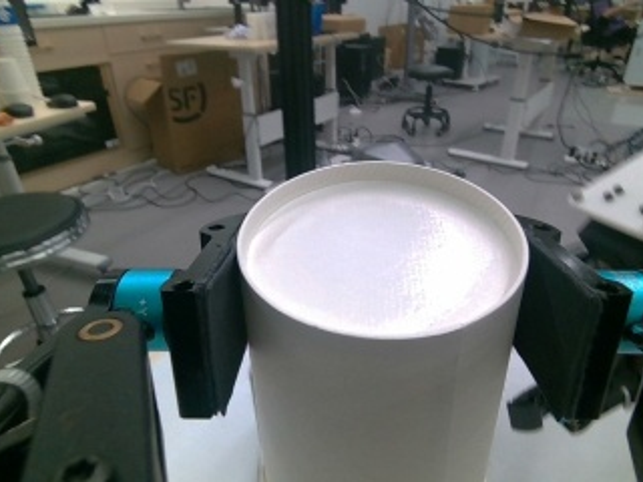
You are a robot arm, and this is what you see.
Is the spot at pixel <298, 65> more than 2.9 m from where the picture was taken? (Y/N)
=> N
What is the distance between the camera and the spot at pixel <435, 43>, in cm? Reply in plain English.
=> Relative to the camera, the spot at pixel <435, 43> sits at a depth of 418.3 cm.
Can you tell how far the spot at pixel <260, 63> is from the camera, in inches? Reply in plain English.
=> The camera sees the spot at pixel <260, 63> at a depth of 89.1 in.
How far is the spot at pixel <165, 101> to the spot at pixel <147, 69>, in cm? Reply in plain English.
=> As the crow flies, the spot at pixel <165, 101> to the spot at pixel <147, 69> is 39.9 cm.
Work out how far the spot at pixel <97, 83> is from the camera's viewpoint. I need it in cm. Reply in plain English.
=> The spot at pixel <97, 83> has a depth from the camera of 246.1 cm.
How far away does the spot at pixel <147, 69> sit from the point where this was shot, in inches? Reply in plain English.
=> The spot at pixel <147, 69> lies at roughly 103.6 in from the camera.
